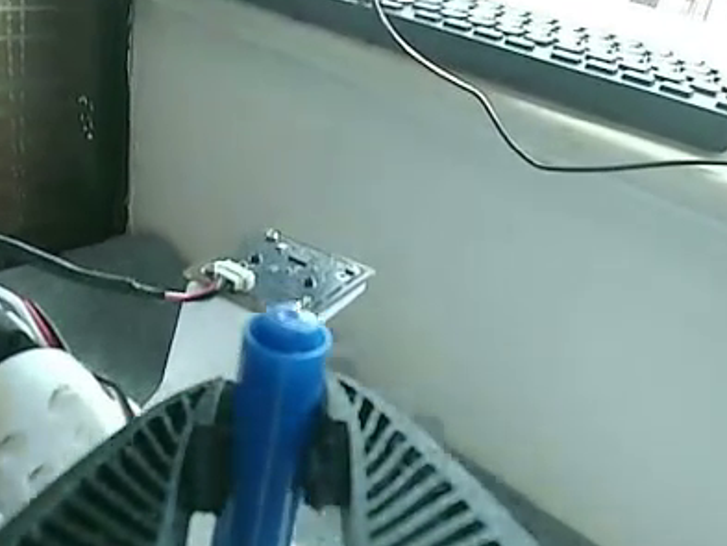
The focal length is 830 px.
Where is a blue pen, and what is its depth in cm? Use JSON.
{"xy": [278, 397], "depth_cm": 11.6}
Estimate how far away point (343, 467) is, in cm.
11.3
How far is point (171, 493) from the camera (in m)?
0.101
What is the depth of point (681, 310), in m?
0.460
